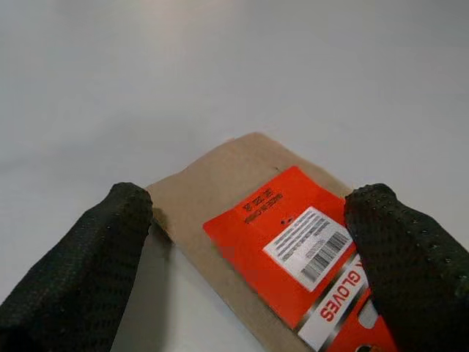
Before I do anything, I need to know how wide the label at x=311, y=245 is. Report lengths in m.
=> Something like 0.020 meters.
